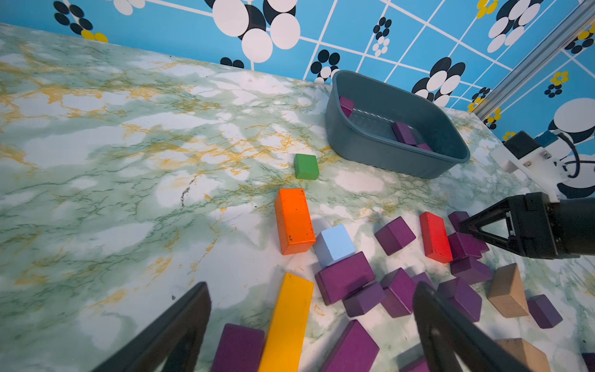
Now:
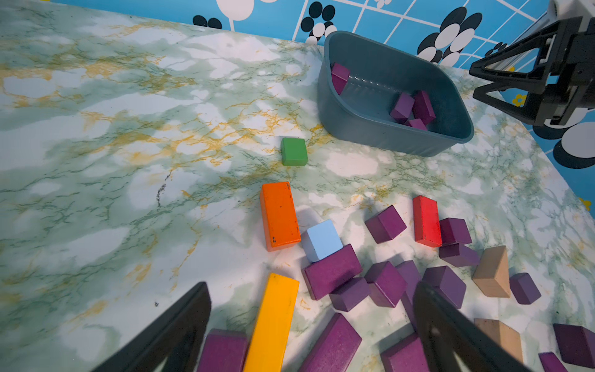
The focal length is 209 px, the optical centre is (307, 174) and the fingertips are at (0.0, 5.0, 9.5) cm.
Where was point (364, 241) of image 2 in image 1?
[375, 253]
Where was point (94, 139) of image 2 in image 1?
[131, 146]
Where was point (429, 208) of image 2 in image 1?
[436, 224]
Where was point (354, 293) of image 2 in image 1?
[369, 296]
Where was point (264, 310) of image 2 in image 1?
[279, 309]
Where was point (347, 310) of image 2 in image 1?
[363, 312]
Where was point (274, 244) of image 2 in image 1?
[290, 242]
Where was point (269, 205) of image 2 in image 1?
[285, 207]
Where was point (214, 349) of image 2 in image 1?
[232, 342]
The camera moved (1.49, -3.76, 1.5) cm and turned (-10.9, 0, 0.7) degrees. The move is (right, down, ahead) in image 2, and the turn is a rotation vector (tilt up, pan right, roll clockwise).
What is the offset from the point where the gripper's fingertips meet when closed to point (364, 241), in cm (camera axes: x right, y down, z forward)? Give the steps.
Same point in image 1: (375, 253)
Lens distortion: small
Without the rotation = (375, 253) rotated by (10.9, 0, -0.7) degrees = (372, 209)
Disparity in y = 209 - 241 = -32 px
Pixels from centre = 209 - 174 = 35 px
Depth = (focal length × move down - pixels from centre × move ahead) / disparity = (209 × (-3.76) - 35 × 1.5) / (-32) = (-785.84 - 52.5) / (-32) = -838.34 / (-32) = 26.2 cm
Right of the camera ≈ 7.2 cm
Down from the camera ≈ 7.9 cm
From the fingertips = (right, down, depth) - fingertips = (7.2, 7.9, 26.2) - (0.0, 5.0, 9.5) = (7.2, 2.9, 16.7) cm
Between the fingers? no
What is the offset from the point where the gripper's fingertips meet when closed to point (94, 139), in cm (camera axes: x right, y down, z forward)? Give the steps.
Same point in image 1: (131, 146)
Lens distortion: small
Without the rotation = (131, 146) rotated by (10.9, 0, -0.7) degrees = (123, 106)
Disparity in y = 106 - 139 = -33 px
Pixels from centre = 106 - 174 = -68 px
Depth = (focal length × move down - pixels from centre × move ahead) / disparity = (209 × (-3.76) - (-68) × 1.5) / (-33) = (-785.84 - (-102)) / (-33) = -683.84 / (-33) = 20.7 cm
Right of the camera ≈ -21.3 cm
Down from the camera ≈ -3.3 cm
From the fingertips = (right, down, depth) - fingertips = (-21.3, -3.3, 20.7) - (0.0, 5.0, 9.5) = (-21.3, -8.3, 11.2) cm
Between the fingers? no
